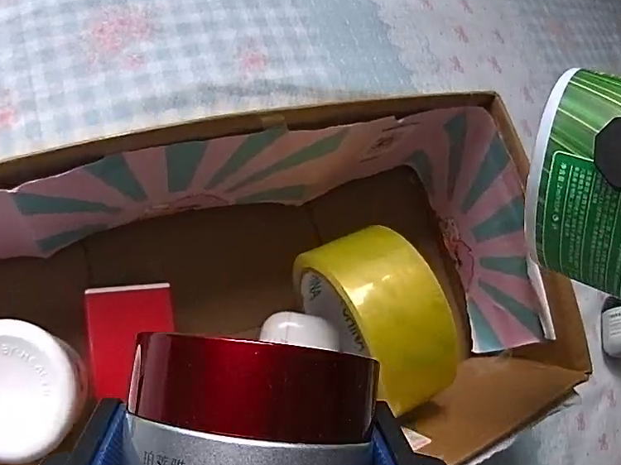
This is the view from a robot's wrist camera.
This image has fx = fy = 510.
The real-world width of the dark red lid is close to 1.7 centimetres.
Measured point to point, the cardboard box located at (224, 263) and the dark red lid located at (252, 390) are 20.0 centimetres apart.
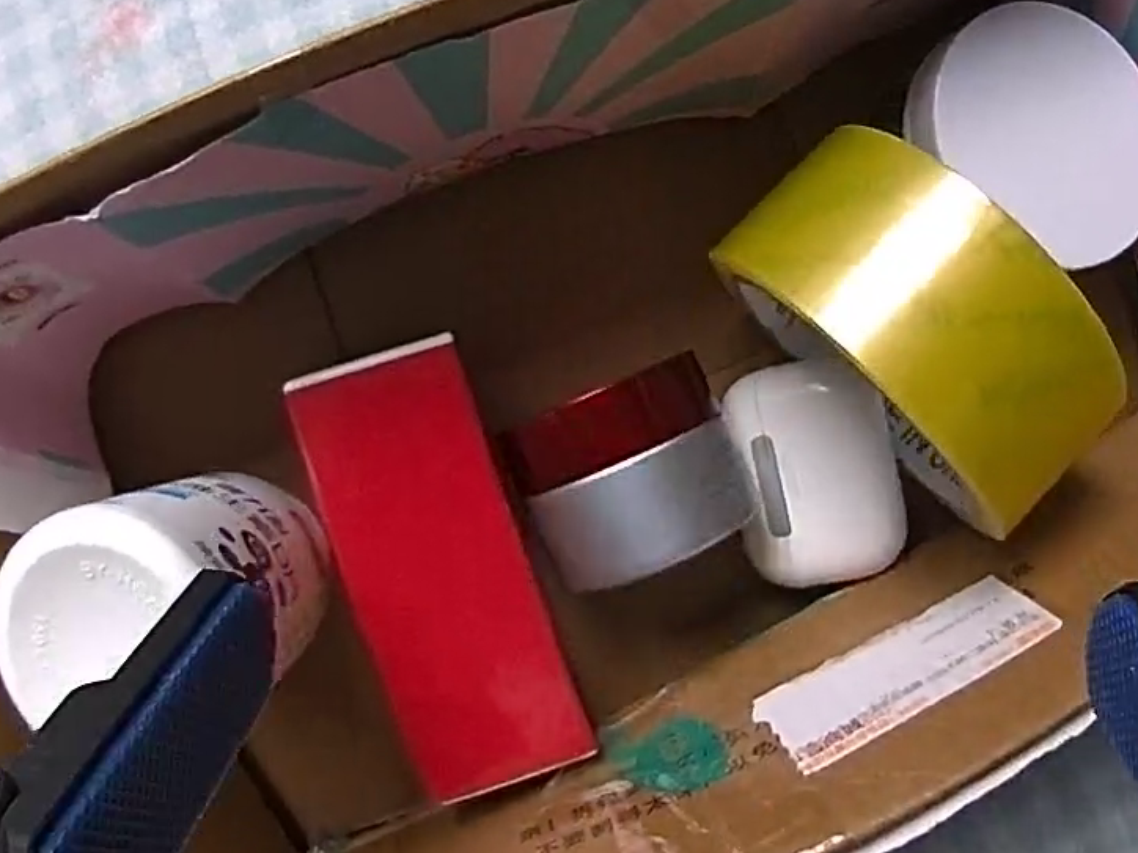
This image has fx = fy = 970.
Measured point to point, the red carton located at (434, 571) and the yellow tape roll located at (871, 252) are 11.6 centimetres apart.
